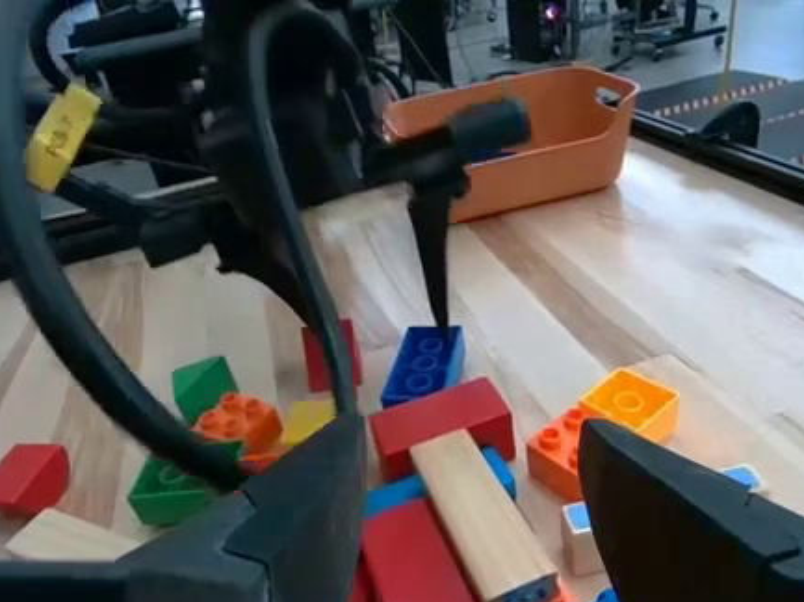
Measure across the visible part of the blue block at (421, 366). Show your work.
Physical span: about 3.7 cm
Edge pixels: (393, 368), (463, 365)
Span in pixels = sqrt((463 - 393)^2 + (368 - 365)^2) = 70 px
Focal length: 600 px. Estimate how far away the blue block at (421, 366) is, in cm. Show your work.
Depth = focal length * physical span / span in pixels = 600 * 3.7 / 70 = 31.7 cm
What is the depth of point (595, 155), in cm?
49.3
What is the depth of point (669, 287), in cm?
38.3
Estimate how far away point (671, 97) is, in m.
3.43
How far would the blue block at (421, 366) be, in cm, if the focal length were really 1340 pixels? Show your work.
Depth = focal length * physical span / span in pixels = 1340 * 3.7 / 70 = 70.8 cm
